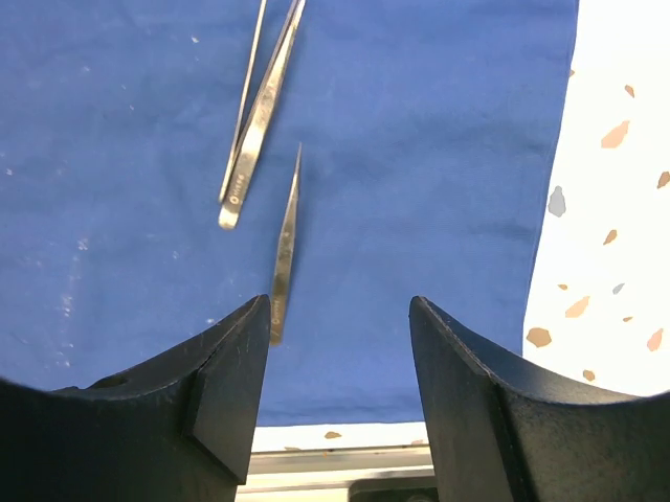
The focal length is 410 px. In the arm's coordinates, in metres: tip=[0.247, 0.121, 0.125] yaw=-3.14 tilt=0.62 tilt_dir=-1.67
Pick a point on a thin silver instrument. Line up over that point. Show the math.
Thin silver instrument: pixel (287, 237)
Where the gripper would land: (327, 240)
Offset right in the picture ≈ -0.025 m
Offset up in the picture ≈ 0.002 m
Picture right, in the arm's axes = (cos(yaw), sin(yaw)) = (cos(-3.14), sin(-3.14)) = (-1.000, -0.002)
Picture up, in the arm's axes = (-sin(yaw), cos(yaw)) = (0.002, -1.000)
Move = offset right × picture right + offset up × picture up = -0.025 × (-1.000, -0.002) + 0.002 × (0.002, -1.000) = (0.025, -0.002) m
Target = tip + move = (0.247, 0.121) + (0.025, -0.002) = (0.272, 0.119) m
Length of the move = √(0.025² + (-0.002)²) = 0.025 m
Already lined up (within 0.02 m)? 0.025 ≥ 0.02, so no
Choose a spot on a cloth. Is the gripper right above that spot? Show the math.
Cloth: pixel (422, 107)
Where the gripper would land: (327, 240)
Offset right in the picture ≈ 0.053 m
Offset up in the picture ≈ 0.079 m
Picture right, in the arm's axes = (cos(yaw), sin(yaw)) = (cos(-3.14), sin(-3.14)) = (-1.000, -0.002)
Picture up, in the arm's axes = (-sin(yaw), cos(yaw)) = (0.002, -1.000)
Move = offset right × picture right + offset up × picture up = 0.053 × (-1.000, -0.002) + 0.079 × (0.002, -1.000) = (-0.053, -0.079) m
Target = tip + move = (0.247, 0.121) + (-0.053, -0.079) = (0.194, 0.042) m
Length of the move = √((-0.053)² + (-0.079)²) = 0.095 m
Lined up (within 0.02 m)? 0.095 ≥ 0.02, so no
